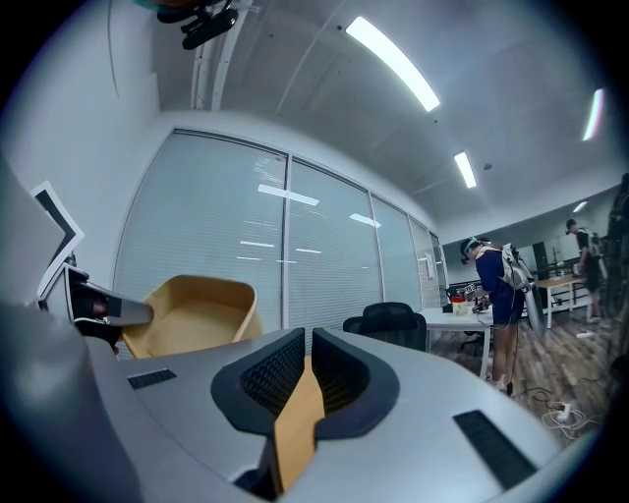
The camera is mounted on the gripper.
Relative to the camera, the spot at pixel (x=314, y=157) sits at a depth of 55.0 inches.
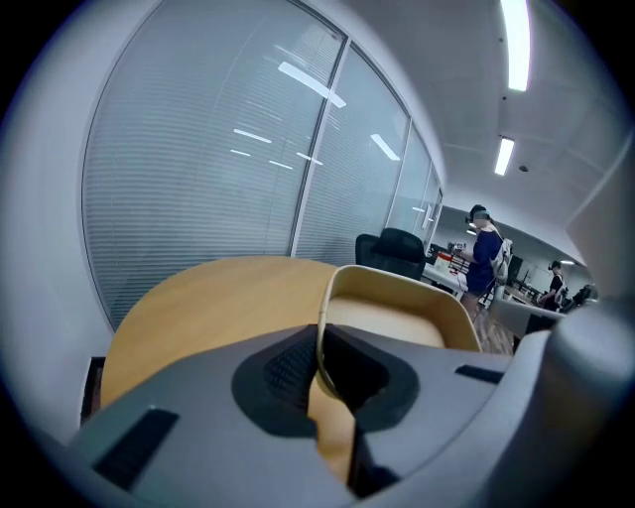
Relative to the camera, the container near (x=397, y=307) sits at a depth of 5.7 inches.
